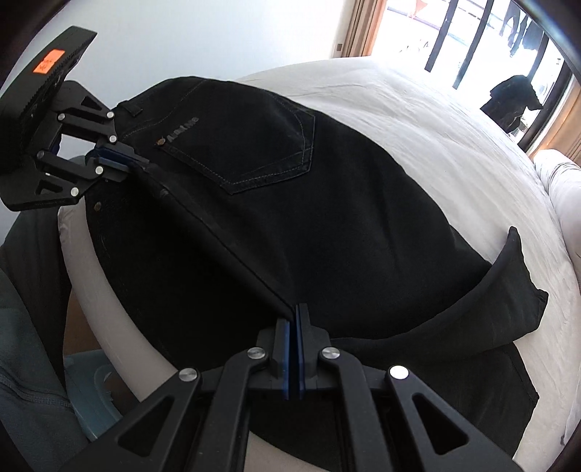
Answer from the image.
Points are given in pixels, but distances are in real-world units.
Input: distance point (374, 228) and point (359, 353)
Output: 10.2 cm.
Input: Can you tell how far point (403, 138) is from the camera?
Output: 33.0 cm.
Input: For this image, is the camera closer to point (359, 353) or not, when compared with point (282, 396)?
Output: No.
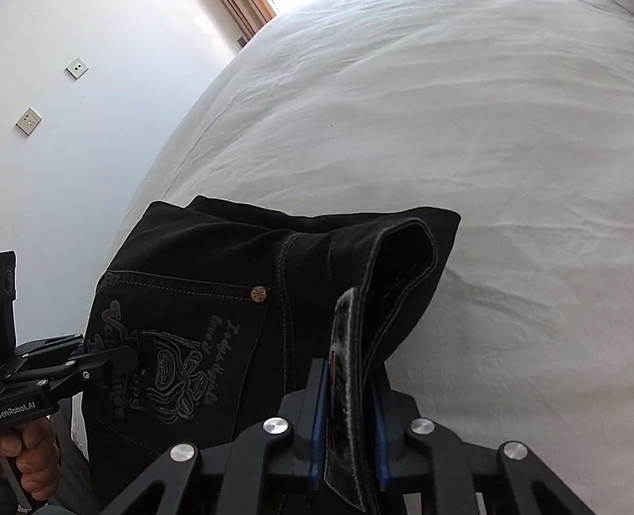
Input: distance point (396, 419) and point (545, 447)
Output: 11.4 cm.
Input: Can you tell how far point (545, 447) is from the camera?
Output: 10.8 cm.
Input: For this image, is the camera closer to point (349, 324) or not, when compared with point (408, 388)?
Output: Yes.
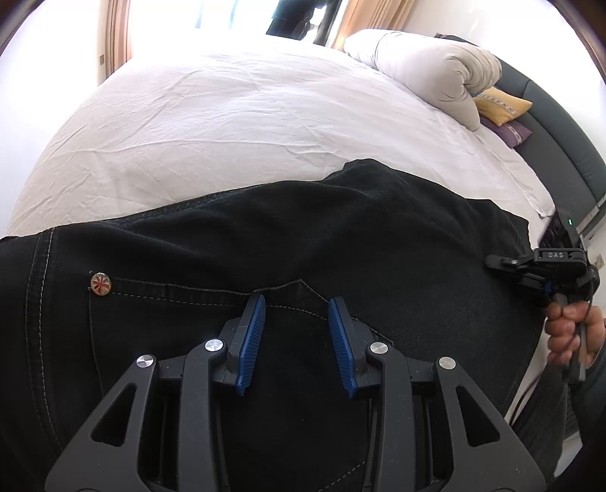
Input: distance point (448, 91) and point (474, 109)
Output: 27.6 cm.
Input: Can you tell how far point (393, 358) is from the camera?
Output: 7.0 cm.
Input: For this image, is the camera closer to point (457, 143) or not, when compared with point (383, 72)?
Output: Yes.
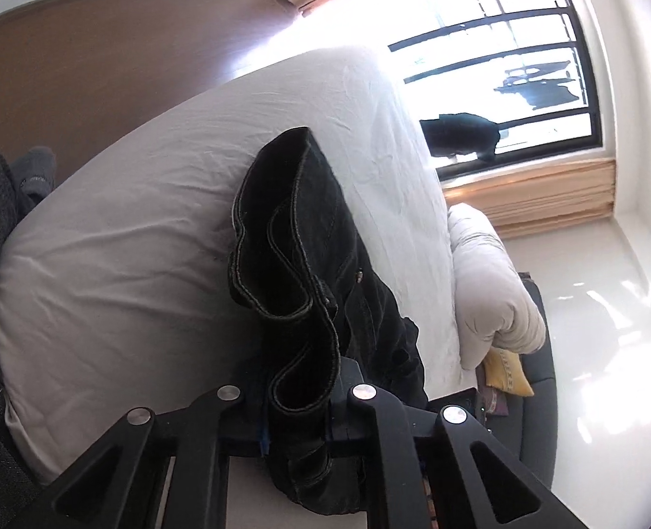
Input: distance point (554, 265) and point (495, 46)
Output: 222.1 cm.
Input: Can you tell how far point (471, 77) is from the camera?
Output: 217.4 cm.
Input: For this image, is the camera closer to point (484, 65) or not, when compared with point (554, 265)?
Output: Yes.
